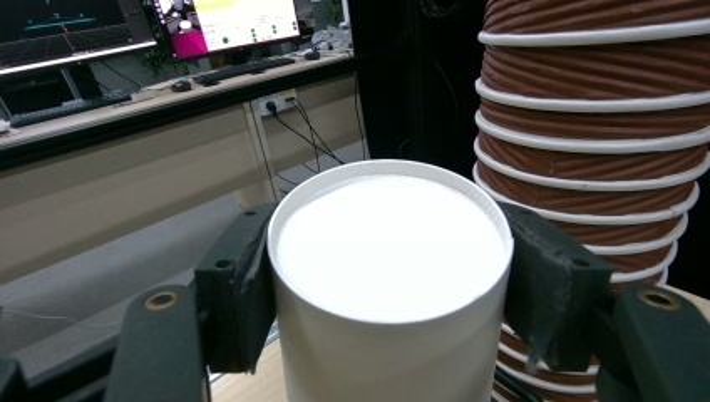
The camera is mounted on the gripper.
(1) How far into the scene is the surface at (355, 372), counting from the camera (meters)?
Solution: 0.072 meters.
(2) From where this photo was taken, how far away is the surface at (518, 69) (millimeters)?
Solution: 147 millimeters.
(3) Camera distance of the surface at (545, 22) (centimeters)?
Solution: 13.2 centimeters.
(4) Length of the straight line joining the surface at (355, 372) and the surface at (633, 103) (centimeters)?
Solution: 12.9 centimeters.
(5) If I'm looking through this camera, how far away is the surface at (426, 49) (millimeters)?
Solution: 1195 millimeters.
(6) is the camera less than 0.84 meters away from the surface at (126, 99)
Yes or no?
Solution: No.
